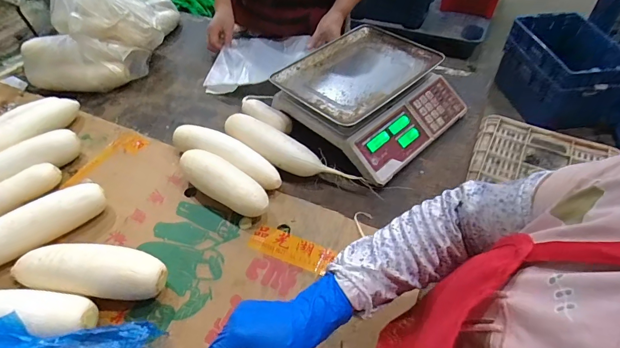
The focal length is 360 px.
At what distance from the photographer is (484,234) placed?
1.211 ft

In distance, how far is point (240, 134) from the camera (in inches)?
28.97

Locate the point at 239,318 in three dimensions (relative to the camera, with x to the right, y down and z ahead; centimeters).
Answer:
(-6.9, 14.1, 35.3)

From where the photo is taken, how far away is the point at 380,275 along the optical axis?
38.0 centimetres

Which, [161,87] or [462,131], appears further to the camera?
[161,87]

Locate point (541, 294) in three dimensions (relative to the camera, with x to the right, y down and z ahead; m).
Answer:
(0.151, 0.079, 0.236)

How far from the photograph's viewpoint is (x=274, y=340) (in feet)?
1.10

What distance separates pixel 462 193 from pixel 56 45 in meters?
0.93

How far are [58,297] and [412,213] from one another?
1.613 ft

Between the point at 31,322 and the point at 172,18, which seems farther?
the point at 172,18

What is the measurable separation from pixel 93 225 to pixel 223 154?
0.25 meters

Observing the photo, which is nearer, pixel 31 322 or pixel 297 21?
pixel 31 322

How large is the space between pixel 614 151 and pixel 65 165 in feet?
4.70

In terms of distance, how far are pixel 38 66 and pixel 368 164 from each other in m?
0.82

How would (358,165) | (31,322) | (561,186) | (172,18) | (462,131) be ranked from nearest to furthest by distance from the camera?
(561,186) → (31,322) → (358,165) → (462,131) → (172,18)

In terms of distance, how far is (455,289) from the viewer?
1.006 feet

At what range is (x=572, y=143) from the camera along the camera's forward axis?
3.591ft

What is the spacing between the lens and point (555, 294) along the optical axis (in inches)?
9.04

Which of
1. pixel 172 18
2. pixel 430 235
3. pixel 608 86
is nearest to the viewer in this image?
pixel 430 235

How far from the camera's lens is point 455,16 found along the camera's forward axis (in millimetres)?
2508

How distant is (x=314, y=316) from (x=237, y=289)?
0.814 feet

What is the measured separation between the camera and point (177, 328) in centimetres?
51.7

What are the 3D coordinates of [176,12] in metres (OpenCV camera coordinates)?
(-0.418, -0.506, 1.137)
